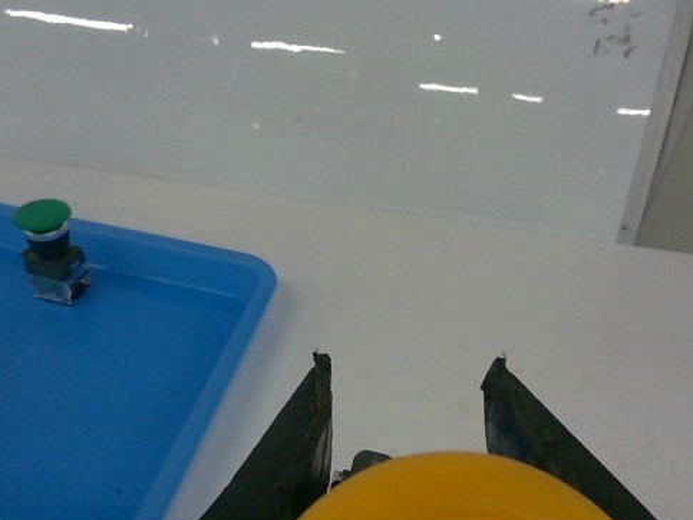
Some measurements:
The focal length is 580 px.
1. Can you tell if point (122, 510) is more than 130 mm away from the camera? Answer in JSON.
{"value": true}
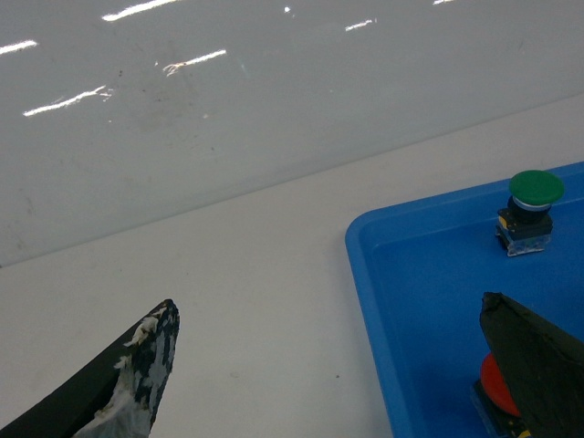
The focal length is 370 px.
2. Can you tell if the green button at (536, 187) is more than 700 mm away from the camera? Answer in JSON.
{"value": false}
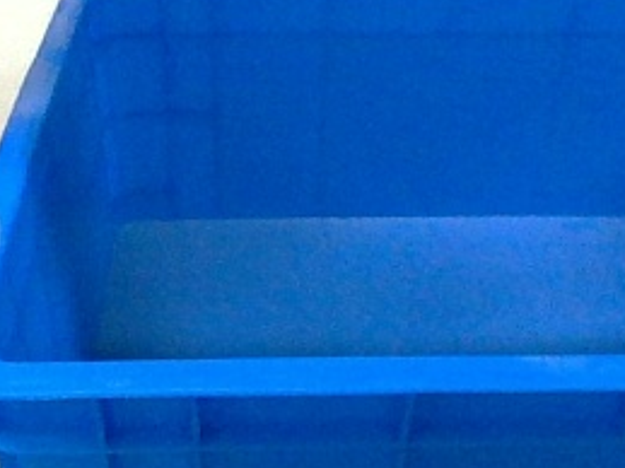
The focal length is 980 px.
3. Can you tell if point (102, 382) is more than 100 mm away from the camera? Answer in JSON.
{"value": true}
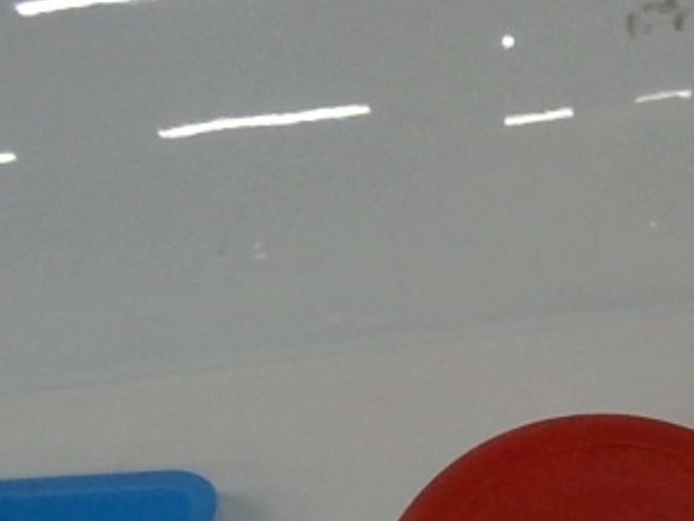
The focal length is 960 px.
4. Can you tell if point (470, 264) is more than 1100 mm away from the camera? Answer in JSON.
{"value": false}
